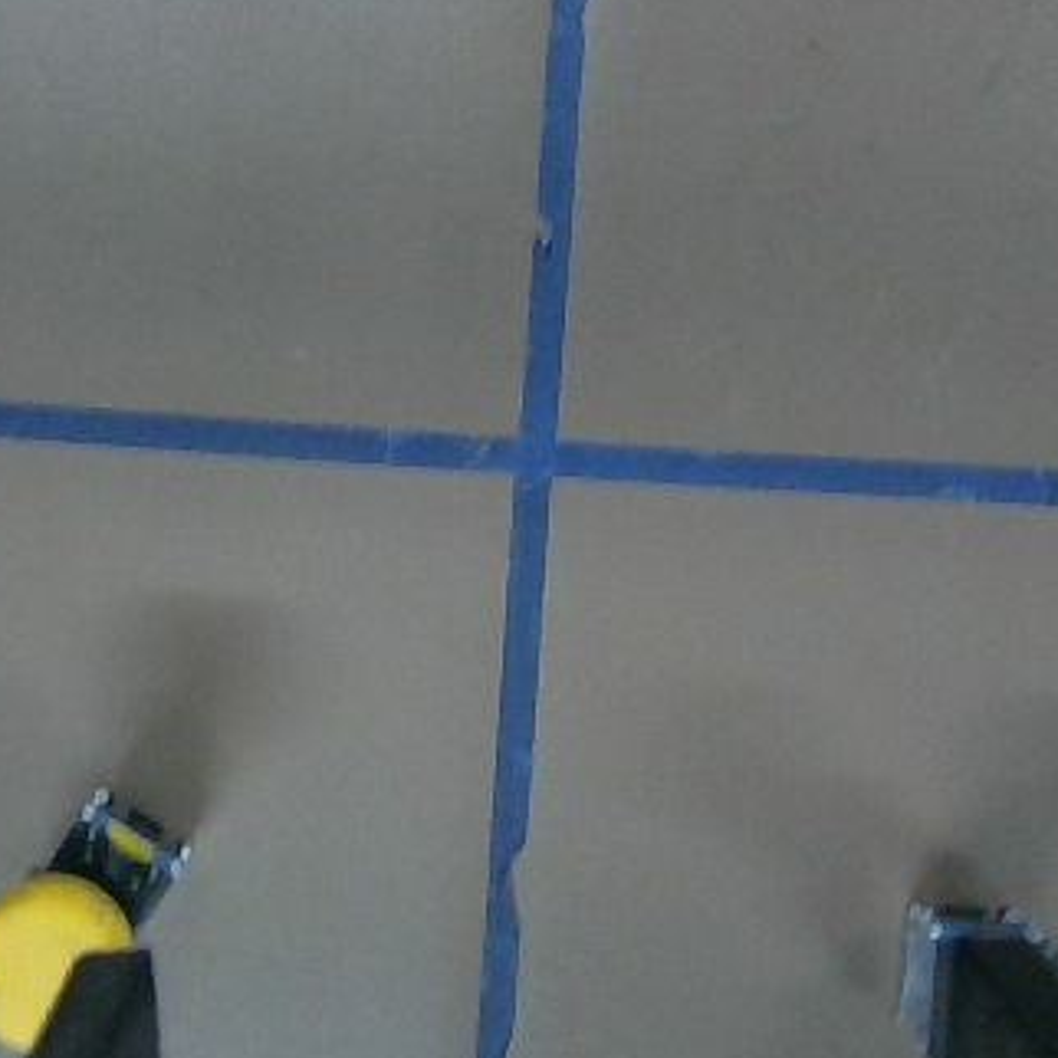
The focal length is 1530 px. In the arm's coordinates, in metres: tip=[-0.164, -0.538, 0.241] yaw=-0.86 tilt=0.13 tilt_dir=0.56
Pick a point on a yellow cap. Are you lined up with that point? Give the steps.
Yellow cap: at (57, 918)
Where the gripper would land: (468, 689)
Offset right in the picture ≈ -0.097 m
Offset up in the picture ≈ -0.041 m
Picture right, in the arm's axes = (cos(yaw), sin(yaw)) = (cos(-0.86), sin(-0.86)) = (0.652, -0.758)
Picture up, in the arm's axes = (-sin(yaw), cos(yaw)) = (0.758, 0.652)
Move = offset right × picture right + offset up × picture up = -0.097 × (0.652, -0.758) + (-0.041) × (0.758, 0.652) = (-0.094, 0.047) m
Target = tip + move = (-0.164, -0.538) + (-0.094, 0.047) = (-0.258, -0.491) m
Distance to move = √((-0.094)² + 0.047²) = 0.105 m
Lined up (within 0.02 m)? 0.105 ≥ 0.02, so no
